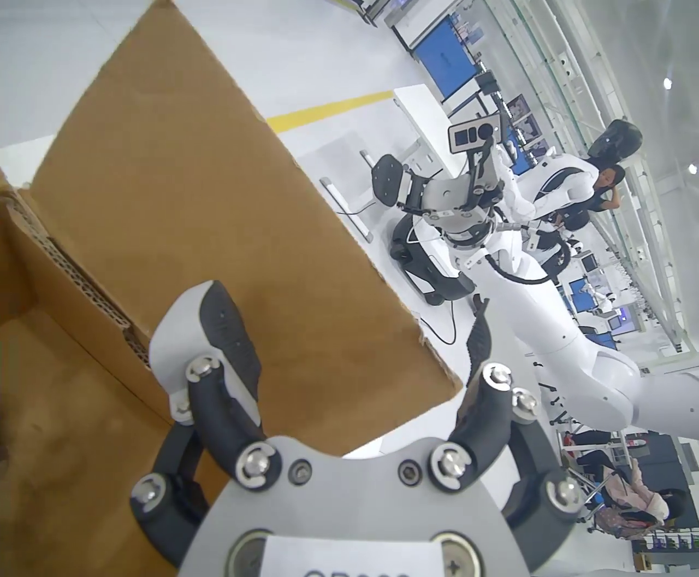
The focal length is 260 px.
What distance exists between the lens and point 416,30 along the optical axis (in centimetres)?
478.4

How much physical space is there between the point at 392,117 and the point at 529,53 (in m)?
4.70

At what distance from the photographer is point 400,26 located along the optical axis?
482.1 centimetres

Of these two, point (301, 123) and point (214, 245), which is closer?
point (214, 245)

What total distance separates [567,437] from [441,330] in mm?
2778

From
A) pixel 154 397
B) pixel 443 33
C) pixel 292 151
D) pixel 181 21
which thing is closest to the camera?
pixel 181 21

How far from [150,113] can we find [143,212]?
4.2 centimetres

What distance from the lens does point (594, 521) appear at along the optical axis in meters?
2.56

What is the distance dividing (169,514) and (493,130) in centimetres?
40.4

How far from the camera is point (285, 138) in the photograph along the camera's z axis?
5.136ft

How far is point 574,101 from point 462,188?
779.9 centimetres

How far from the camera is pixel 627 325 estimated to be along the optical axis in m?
4.83

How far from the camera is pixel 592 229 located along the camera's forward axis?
17.800 feet

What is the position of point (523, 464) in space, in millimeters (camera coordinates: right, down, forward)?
(50, 52, 74)

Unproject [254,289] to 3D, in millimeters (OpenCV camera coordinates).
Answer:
(-48, 0, 124)

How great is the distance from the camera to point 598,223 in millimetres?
5326

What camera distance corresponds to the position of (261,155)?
0.10 m

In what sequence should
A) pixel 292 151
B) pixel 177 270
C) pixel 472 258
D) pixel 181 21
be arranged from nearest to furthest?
1. pixel 181 21
2. pixel 177 270
3. pixel 472 258
4. pixel 292 151

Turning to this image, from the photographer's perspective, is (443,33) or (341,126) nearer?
(341,126)

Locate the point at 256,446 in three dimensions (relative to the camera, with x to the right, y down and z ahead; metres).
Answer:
(-0.024, 0.037, 0.060)

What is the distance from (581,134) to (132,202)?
822.4 cm

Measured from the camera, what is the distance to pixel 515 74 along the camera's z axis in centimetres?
518.1

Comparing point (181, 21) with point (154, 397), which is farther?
point (154, 397)
